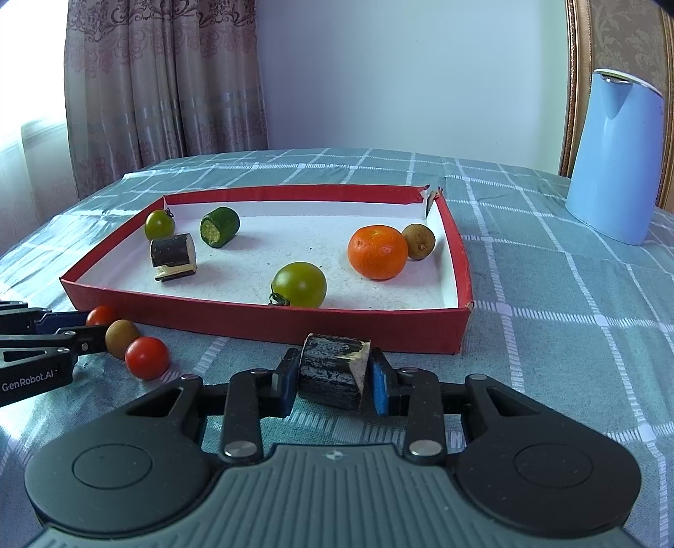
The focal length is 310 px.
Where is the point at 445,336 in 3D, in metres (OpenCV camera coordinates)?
(0.060, 0.030, 0.162)

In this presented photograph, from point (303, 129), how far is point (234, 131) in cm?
30.4

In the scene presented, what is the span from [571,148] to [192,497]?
3.420 ft

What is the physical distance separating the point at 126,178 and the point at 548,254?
0.83 m

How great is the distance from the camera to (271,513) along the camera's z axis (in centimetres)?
4.0

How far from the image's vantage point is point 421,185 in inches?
16.49

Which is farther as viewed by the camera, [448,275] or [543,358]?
[448,275]

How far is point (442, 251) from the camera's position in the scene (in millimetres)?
241

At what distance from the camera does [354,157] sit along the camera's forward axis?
562mm

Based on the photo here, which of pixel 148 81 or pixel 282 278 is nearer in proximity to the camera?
pixel 282 278

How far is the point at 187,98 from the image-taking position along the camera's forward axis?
0.92 metres

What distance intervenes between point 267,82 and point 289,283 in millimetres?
1361

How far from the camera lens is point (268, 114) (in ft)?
4.16

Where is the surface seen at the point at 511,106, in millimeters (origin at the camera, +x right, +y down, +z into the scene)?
(573, -567, 786)

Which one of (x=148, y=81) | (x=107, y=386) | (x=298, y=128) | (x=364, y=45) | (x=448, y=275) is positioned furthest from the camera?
(x=298, y=128)

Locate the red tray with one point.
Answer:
[379, 333]

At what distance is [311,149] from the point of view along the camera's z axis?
2.091ft

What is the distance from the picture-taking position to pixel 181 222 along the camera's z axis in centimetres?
34.4
